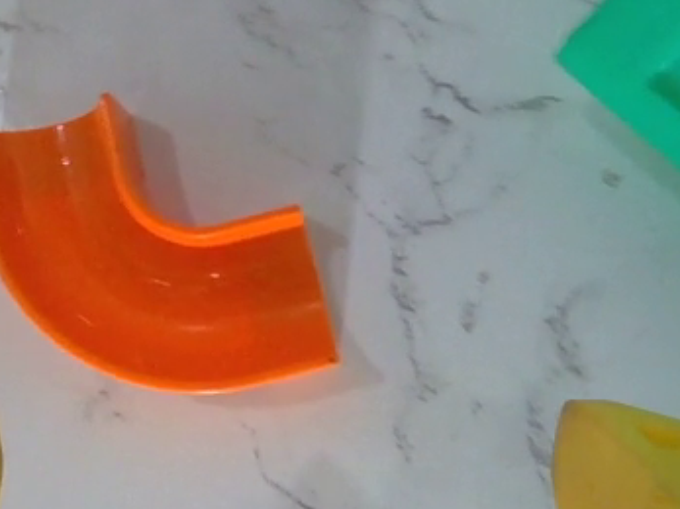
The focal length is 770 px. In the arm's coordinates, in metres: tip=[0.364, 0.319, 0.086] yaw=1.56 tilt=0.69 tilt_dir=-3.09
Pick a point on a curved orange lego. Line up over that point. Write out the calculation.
Curved orange lego: at (169, 308)
Going straight down, the gripper lands at: (296, 398)
Gap right in the picture ≈ -0.024 m
Gap up in the picture ≈ 0.018 m
Picture right, in the arm's axes = (cos(yaw), sin(yaw)) = (cos(1.56), sin(1.56)) = (0.011, 1.000)
Picture up, in the arm's axes = (-sin(yaw), cos(yaw)) = (-1.000, 0.011)
Move = gap right · picture right + gap up · picture up = -0.024 · (0.011, 1.000) + 0.018 · (-1.000, 0.011) = (-0.018, -0.024) m
Goal = tip + move = (0.364, 0.319) + (-0.018, -0.024) = (0.346, 0.295) m
Length of the move = √((-0.018)² + (-0.024)²) = 0.030 m
Lined up before moving (within 0.02 m)? 0.030 ≥ 0.02, so no
